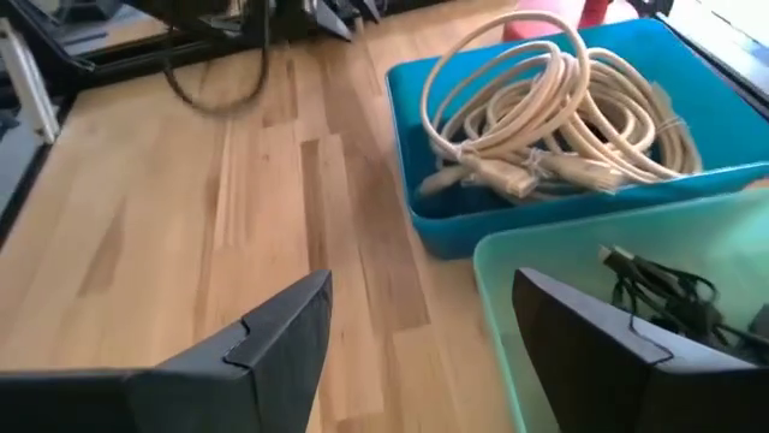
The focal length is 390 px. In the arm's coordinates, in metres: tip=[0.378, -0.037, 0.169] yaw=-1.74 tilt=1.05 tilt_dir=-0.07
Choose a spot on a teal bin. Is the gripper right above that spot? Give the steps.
Teal bin: at (703, 235)
Where the gripper would land: (455, 422)
Gap right in the picture ~ 0.180 m
Gap up in the picture ~ 0.102 m
Picture right, in the arm's axes = (cos(yaw), sin(yaw)) = (cos(-1.74), sin(-1.74)) = (-0.168, -0.986)
Picture up, in the arm's axes = (-sin(yaw), cos(yaw)) = (0.986, -0.168)
Move = gap right * picture right + gap up * picture up = 0.180 * (-0.168, -0.986) + 0.102 * (0.986, -0.168) = (0.070, -0.195) m
Target = tip + move = (0.378, -0.037) + (0.070, -0.195) = (0.448, -0.232) m
Distance to move = sqrt(0.070**2 + (-0.195)**2) = 0.207 m
Lined up (within 0.02 m)? 0.207 >= 0.02, so no
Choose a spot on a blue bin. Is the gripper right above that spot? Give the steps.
Blue bin: at (701, 104)
Where the gripper would land: (455, 422)
Gap right in the picture ~ 0.219 m
Gap up in the picture ~ 0.210 m
Picture right, in the arm's axes = (cos(yaw), sin(yaw)) = (cos(-1.74), sin(-1.74)) = (-0.168, -0.986)
Picture up, in the arm's axes = (-sin(yaw), cos(yaw)) = (0.986, -0.168)
Move = gap right * picture right + gap up * picture up = 0.219 * (-0.168, -0.986) + 0.210 * (0.986, -0.168) = (0.170, -0.251) m
Target = tip + move = (0.378, -0.037) + (0.170, -0.251) = (0.548, -0.288) m
Distance to move = sqrt(0.170**2 + (-0.251)**2) = 0.303 m
Lined up (within 0.02 m)? 0.303 >= 0.02, so no
